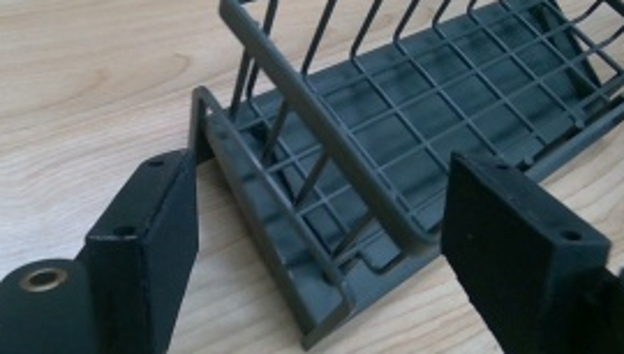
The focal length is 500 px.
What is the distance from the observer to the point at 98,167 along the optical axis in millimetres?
208

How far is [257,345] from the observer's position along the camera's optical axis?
0.19 meters

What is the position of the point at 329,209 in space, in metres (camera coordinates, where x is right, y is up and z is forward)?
(0.006, -0.012, 0.182)

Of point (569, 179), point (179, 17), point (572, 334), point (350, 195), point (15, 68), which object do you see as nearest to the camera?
point (572, 334)

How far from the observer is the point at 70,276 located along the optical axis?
66 millimetres

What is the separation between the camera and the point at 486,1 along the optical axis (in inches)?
13.75

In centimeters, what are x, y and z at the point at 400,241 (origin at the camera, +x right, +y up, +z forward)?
(1.7, -1.2, 9.9)

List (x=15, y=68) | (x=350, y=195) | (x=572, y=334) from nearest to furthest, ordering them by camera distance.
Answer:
(x=572, y=334) → (x=350, y=195) → (x=15, y=68)

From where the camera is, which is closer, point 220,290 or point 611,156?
point 220,290

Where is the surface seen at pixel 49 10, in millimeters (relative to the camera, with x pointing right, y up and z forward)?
(-133, 84, 241)

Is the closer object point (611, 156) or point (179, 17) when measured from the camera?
point (179, 17)

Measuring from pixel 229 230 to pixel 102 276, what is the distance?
5.59 inches

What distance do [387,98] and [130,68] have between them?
0.12 meters

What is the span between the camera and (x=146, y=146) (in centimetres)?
22.0

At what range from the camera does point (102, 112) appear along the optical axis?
22.2cm

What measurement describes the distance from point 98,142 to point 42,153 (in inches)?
0.91

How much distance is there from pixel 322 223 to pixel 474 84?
13.0 cm

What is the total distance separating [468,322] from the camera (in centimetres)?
22.5

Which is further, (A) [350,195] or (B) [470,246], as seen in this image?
(A) [350,195]

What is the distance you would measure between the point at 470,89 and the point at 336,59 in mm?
73

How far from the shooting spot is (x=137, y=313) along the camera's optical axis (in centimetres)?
7.3

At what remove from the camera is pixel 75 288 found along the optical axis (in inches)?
2.52

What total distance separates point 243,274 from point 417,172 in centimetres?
8.8
